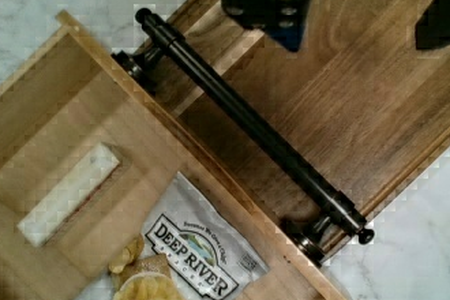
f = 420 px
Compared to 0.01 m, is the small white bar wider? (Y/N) Y
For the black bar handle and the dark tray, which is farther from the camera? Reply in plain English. Checking the black bar handle against the dark tray, the farther from the camera turns out to be the dark tray.
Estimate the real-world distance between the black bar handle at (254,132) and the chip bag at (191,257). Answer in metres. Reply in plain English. The actual distance between the black bar handle and the chip bag is close to 0.130 m.
